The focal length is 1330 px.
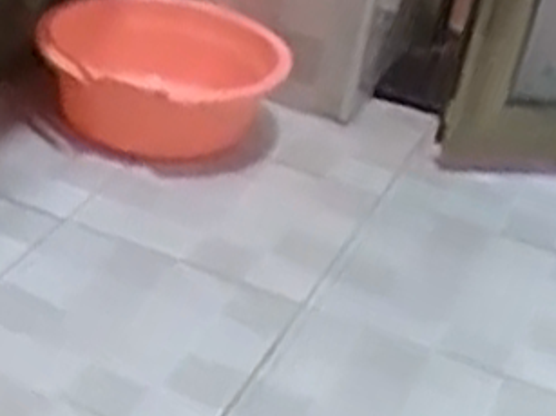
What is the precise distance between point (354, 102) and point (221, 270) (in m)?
0.56

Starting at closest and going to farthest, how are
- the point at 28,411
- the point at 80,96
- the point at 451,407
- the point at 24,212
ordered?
the point at 28,411, the point at 451,407, the point at 24,212, the point at 80,96

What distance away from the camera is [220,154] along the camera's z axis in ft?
5.89

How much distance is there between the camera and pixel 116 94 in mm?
1786

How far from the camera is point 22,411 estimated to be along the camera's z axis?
1.25 metres

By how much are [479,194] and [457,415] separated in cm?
47.0

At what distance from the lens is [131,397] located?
4.210ft

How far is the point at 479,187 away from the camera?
5.784ft

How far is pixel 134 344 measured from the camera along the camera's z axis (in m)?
1.37

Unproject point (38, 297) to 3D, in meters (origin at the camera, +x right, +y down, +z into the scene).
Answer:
(-0.253, 0.095, 1.386)

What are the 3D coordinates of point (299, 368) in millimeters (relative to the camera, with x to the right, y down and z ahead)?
(22, 163, 1358)

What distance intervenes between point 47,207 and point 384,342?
53.5cm

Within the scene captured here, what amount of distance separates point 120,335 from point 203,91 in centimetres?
62.4

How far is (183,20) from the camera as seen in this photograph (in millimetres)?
1925

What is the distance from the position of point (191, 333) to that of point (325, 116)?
687 mm

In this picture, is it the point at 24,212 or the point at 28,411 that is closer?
the point at 28,411

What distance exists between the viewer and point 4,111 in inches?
72.36

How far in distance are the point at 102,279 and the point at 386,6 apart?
1.38 m

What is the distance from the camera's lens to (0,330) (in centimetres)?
133.0

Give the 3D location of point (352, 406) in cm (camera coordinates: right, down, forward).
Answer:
(7.5, 20.0, 135.0)

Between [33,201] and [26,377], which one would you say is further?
[33,201]

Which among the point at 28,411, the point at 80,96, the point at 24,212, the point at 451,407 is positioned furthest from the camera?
the point at 80,96

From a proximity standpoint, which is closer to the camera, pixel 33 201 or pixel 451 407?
pixel 451 407
